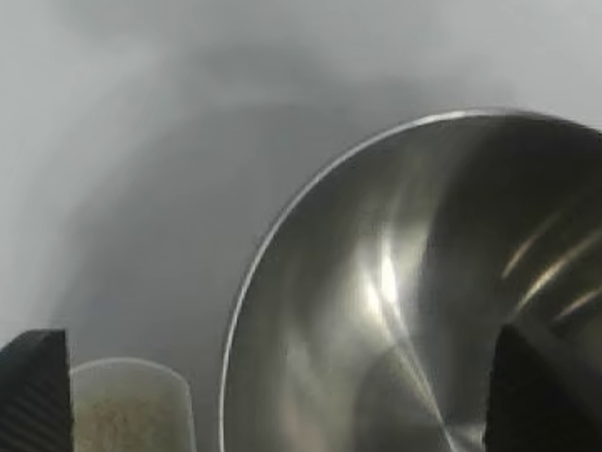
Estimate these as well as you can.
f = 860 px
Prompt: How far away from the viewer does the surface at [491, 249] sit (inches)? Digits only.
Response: 14.2

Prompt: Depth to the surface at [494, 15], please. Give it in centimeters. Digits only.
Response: 43.0

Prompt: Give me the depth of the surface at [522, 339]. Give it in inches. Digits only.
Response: 4.5

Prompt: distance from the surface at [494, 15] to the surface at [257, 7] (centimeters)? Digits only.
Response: 12.0

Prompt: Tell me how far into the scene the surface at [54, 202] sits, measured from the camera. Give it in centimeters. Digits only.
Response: 36.3

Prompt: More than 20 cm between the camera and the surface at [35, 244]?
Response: Yes.

